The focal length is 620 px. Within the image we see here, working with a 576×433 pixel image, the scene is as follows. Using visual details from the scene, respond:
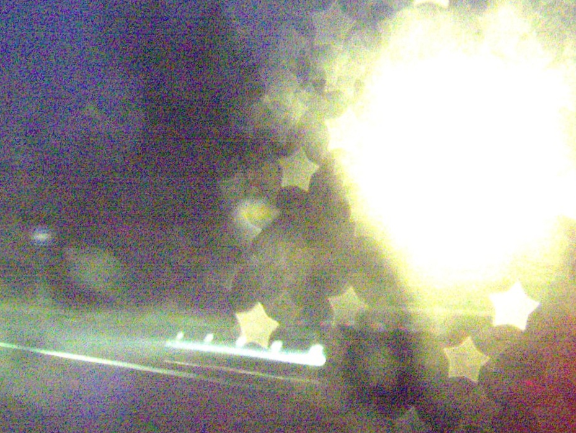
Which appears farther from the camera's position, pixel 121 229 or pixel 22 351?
pixel 121 229

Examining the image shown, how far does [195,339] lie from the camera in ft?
47.2

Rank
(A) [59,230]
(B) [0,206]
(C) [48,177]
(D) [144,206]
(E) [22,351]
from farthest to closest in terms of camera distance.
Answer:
(C) [48,177] → (B) [0,206] → (D) [144,206] → (A) [59,230] → (E) [22,351]

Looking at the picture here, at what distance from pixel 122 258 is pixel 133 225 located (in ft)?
15.3

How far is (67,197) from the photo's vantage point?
152 ft

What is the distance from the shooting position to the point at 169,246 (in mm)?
38295

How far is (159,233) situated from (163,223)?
1.25 meters

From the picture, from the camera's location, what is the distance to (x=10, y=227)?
135 ft

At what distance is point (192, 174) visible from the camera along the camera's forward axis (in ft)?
150

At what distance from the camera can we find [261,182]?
145 feet

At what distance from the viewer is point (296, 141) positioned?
52.2 meters

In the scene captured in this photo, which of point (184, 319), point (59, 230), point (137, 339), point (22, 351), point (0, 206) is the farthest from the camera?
point (0, 206)

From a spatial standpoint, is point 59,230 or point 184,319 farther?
point 59,230

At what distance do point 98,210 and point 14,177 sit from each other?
15.4m

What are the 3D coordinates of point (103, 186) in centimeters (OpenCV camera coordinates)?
(-1315, -203, 4472)

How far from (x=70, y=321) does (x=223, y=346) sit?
26.9ft

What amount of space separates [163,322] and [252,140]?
104 feet

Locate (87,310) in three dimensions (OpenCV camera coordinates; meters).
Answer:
(-6.21, 2.82, 19.12)

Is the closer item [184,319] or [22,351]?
[22,351]

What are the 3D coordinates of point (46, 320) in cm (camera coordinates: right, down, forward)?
(-764, 322, 1952)

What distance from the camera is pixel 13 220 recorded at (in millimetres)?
40573

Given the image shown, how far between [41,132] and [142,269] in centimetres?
2838

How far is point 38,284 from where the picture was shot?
36.3 metres
